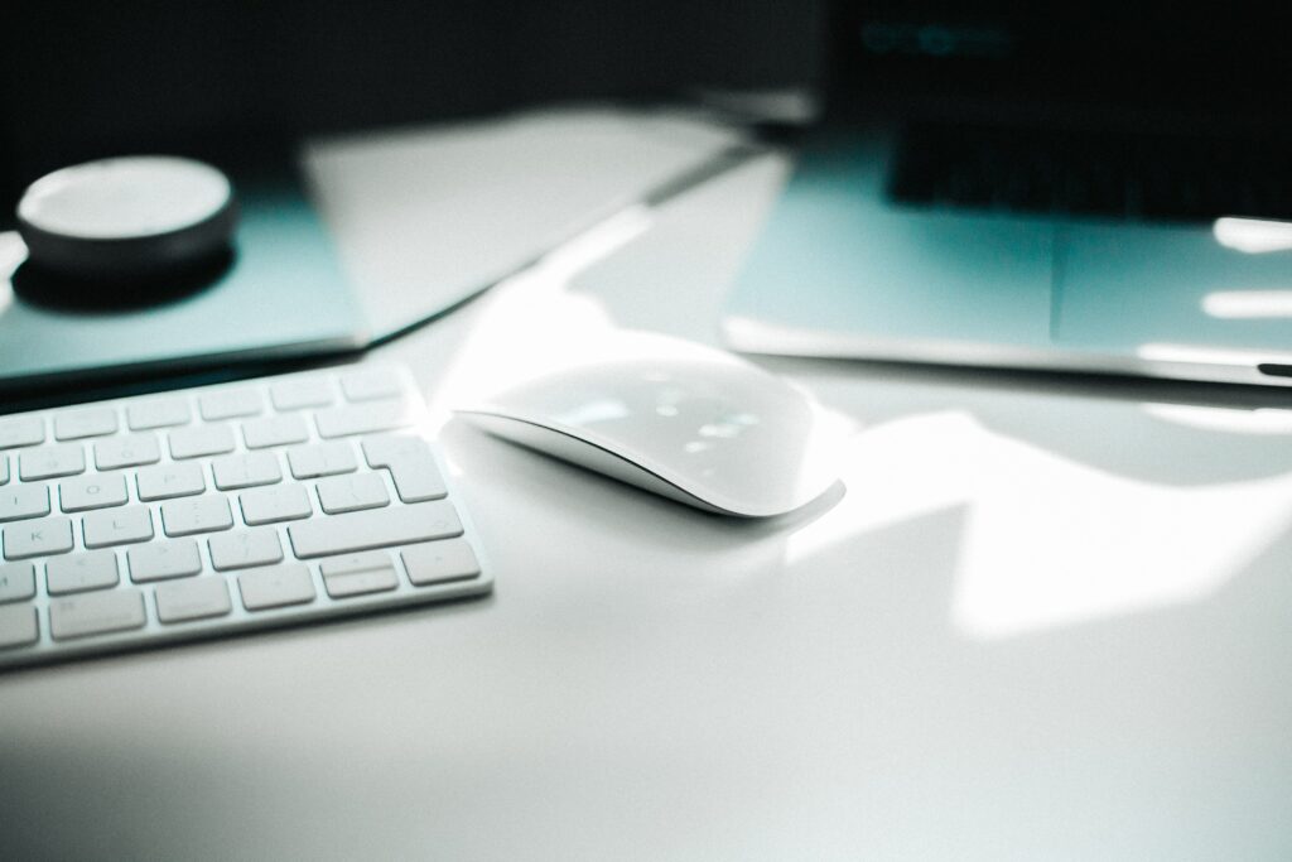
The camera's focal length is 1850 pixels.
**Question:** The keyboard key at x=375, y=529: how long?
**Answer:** 0.041 m

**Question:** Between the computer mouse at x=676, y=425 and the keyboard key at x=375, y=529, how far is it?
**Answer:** 0.080 m

